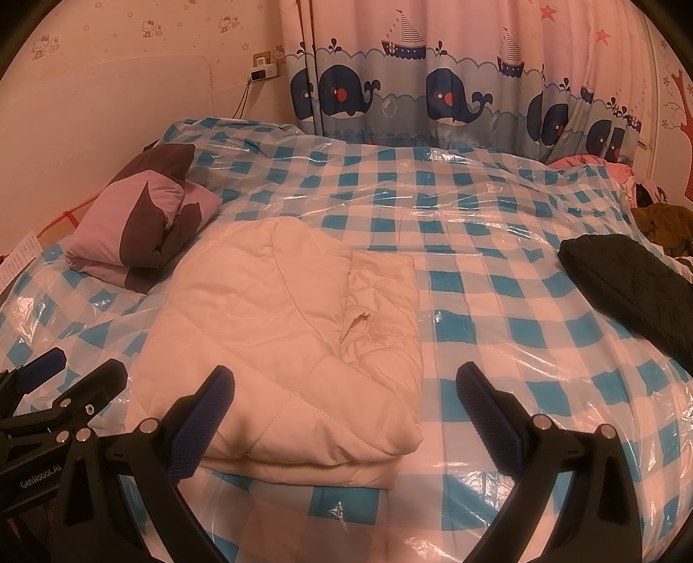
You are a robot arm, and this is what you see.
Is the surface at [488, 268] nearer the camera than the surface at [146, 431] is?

No

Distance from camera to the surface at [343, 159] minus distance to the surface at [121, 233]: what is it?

Roughly 422 millimeters farther from the camera.

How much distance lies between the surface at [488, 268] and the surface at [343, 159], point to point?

My estimate is 580 millimeters.

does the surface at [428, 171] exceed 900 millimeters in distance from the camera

No

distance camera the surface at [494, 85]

Estimated at 701 millimeters.

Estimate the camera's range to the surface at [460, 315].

The depth is 360 millimeters.

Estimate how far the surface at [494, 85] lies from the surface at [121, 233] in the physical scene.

Close to 1221 millimeters.

